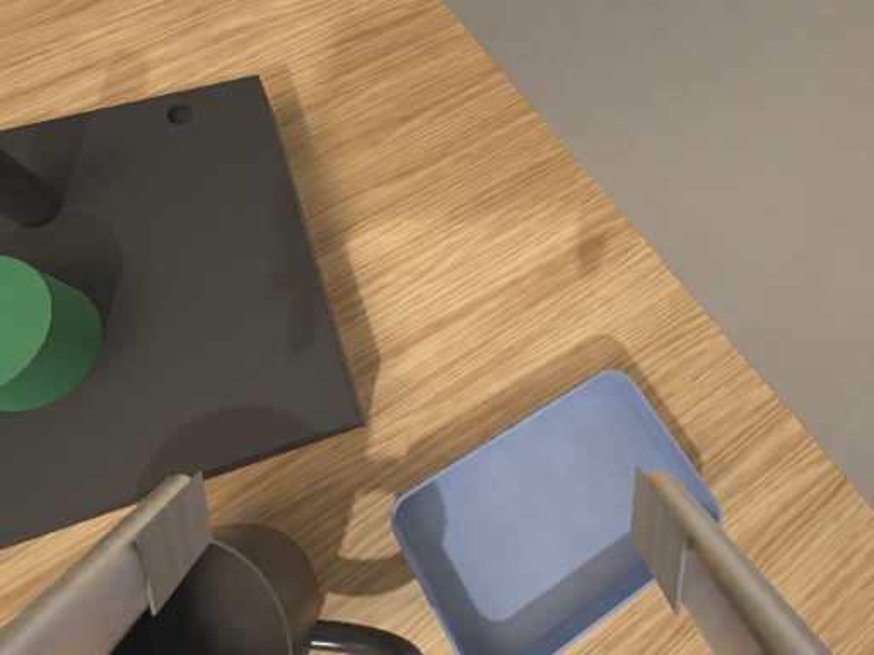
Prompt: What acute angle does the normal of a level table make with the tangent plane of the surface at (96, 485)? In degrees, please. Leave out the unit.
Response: 90

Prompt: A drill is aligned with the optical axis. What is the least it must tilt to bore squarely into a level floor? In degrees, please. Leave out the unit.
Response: 17

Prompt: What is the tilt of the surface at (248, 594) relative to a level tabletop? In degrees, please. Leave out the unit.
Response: 0

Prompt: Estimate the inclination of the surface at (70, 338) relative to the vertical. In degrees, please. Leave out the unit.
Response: 0

